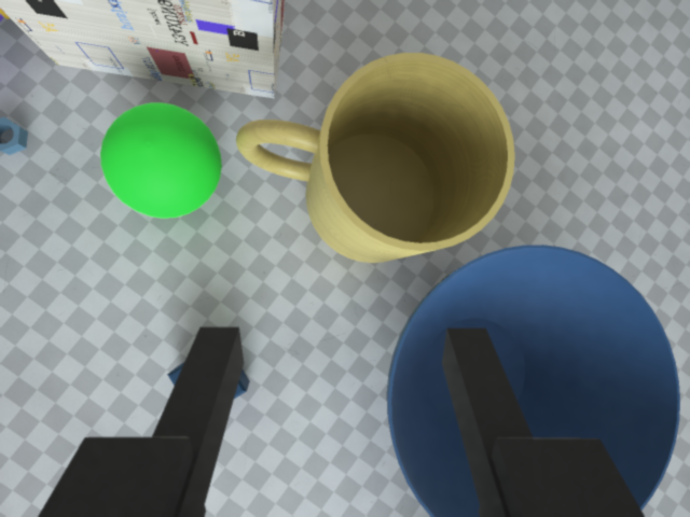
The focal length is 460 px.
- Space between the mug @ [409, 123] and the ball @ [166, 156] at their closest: 13 millimeters
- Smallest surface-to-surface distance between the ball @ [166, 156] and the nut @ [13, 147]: 54 millimeters
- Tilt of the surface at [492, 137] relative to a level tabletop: 90°
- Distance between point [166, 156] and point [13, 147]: 102 millimeters
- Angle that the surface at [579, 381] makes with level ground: 57°
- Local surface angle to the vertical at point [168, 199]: 34°
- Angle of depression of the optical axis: 81°
